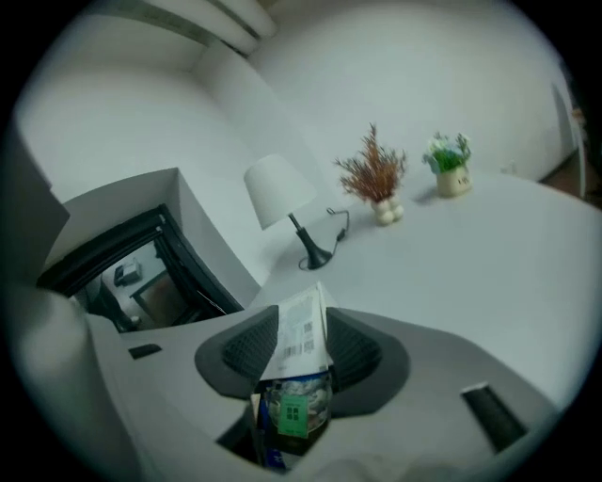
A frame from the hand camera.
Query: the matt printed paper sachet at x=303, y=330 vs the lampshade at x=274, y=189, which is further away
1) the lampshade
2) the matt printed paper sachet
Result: 1) the lampshade
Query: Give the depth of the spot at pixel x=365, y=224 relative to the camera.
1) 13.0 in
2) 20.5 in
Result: 2) 20.5 in
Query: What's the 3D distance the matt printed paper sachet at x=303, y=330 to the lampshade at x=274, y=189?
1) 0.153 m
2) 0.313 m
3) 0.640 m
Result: 2) 0.313 m
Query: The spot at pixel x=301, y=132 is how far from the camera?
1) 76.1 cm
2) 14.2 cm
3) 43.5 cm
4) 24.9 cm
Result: 1) 76.1 cm
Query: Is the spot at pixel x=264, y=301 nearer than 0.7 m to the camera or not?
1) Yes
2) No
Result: 1) Yes
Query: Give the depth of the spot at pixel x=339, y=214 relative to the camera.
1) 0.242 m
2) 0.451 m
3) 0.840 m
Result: 3) 0.840 m
